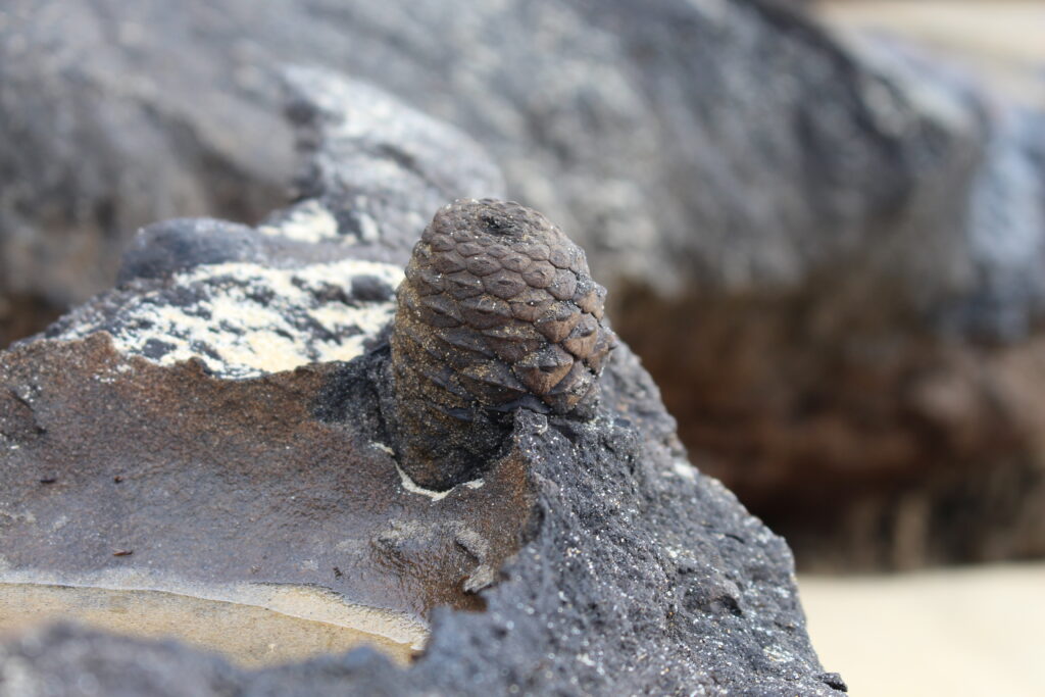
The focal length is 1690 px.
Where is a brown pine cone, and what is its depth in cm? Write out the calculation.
Location: (490, 335)
Endpoints: (434, 487), (536, 213)
Apparent span = √((536 - 434)² + (487 - 213)²) = 292 px
Real span ≈ 7.0 cm
Depth = focal length × real span / apparent span = 1690 × 7.0 / 292 = 40.5 cm
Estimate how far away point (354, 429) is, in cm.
42.7
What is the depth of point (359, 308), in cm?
46.3
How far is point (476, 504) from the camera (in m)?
0.403
